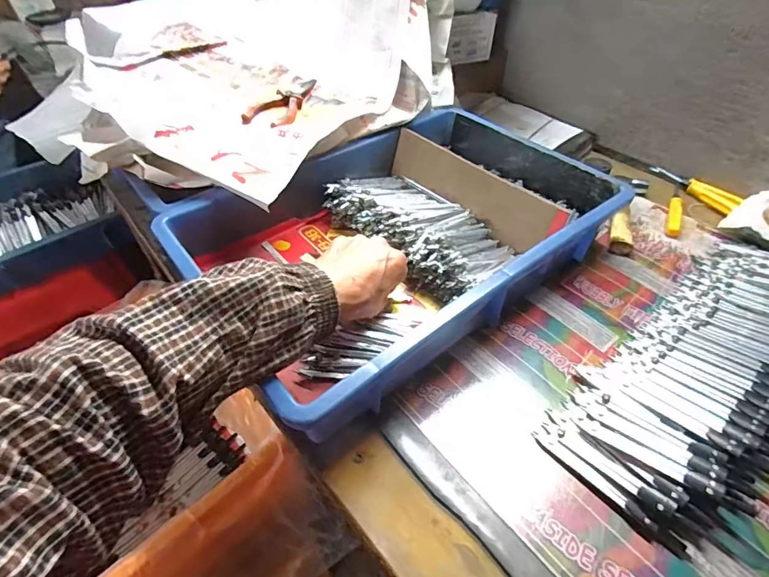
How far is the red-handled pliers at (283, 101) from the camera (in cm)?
56.5
